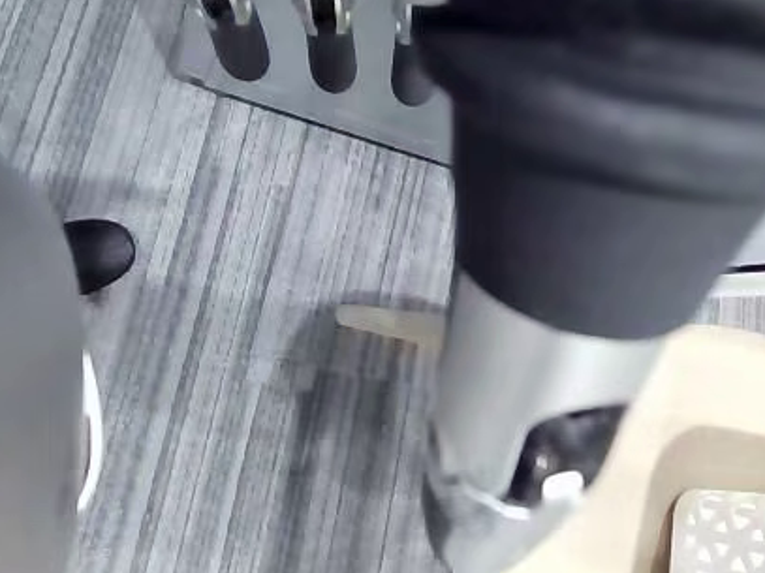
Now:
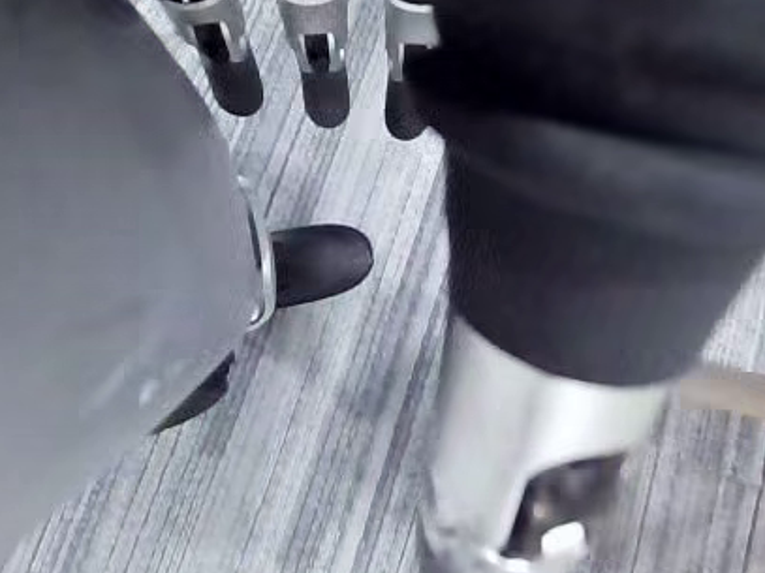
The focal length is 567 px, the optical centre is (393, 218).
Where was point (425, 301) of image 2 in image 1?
[194, 288]
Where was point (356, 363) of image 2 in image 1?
[126, 352]
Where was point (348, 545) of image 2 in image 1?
[131, 523]
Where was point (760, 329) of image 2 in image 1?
hidden
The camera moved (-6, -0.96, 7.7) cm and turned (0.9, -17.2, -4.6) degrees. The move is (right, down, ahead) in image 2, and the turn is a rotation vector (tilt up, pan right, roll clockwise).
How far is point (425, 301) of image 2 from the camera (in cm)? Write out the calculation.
Same point in image 1: (194, 288)
Lens distortion: small
Corrected for the turn = (194, 288) rotated by (-0.9, 17.2, 4.6) degrees = (367, 284)
Disparity in x = 367 - 425 = -58 px
Pixels from centre = 367 - 393 = -26 px
Depth = (focal length * move right - pixels from centre * move ahead) / disparity = (567 * (-6) - (-26) * 7.7) / (-58) = (-3402 - (-200.2)) / (-58) = -3201.8 / (-58) = 55.2 cm
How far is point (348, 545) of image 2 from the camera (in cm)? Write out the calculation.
Same point in image 1: (131, 523)
Lens distortion: small
Corrected for the turn = (131, 523) rotated by (-0.9, 17.2, 4.6) degrees = (295, 493)
Disparity in x = 295 - 348 = -53 px
Pixels from centre = 295 - 393 = -98 px
Depth = (focal length * move right - pixels from centre * move ahead) / disparity = (567 * (-6) - (-98) * 7.7) / (-53) = (-3402 - (-754.6)) / (-53) = -2647.4 / (-53) = 50.0 cm
